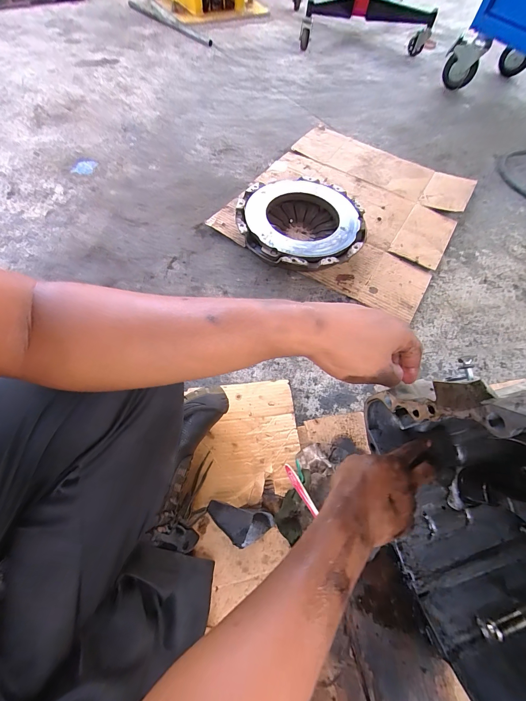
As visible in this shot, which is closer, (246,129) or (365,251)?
(365,251)

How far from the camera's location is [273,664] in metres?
0.19

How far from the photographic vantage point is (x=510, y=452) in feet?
1.36

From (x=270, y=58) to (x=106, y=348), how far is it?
1.63 m

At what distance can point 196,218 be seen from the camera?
0.78 meters

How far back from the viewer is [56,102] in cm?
100.5

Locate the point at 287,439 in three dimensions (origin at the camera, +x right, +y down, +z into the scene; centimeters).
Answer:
(4.1, 14.5, 48.4)

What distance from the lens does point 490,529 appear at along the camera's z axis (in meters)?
0.43

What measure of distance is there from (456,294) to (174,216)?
0.73 metres

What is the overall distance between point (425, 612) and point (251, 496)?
27.3 centimetres

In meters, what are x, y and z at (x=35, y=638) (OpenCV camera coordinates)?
(-0.223, 0.283, 0.289)

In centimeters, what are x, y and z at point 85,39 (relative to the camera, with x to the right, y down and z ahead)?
(-76.4, -133.5, 126.7)

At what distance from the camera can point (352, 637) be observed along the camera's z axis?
390 millimetres

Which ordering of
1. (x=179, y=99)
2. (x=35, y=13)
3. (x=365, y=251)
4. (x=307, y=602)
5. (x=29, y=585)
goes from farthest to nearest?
(x=35, y=13), (x=179, y=99), (x=365, y=251), (x=29, y=585), (x=307, y=602)

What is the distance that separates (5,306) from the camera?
0.22m

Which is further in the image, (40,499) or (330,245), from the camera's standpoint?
(330,245)

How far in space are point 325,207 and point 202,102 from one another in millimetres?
719

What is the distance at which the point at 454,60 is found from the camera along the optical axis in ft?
3.60

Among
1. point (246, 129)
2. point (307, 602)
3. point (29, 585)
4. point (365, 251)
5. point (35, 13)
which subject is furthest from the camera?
point (35, 13)

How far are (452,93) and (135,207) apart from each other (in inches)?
52.29

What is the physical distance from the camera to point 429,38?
1279mm

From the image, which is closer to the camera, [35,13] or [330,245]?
[330,245]

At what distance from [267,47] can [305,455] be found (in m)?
1.75
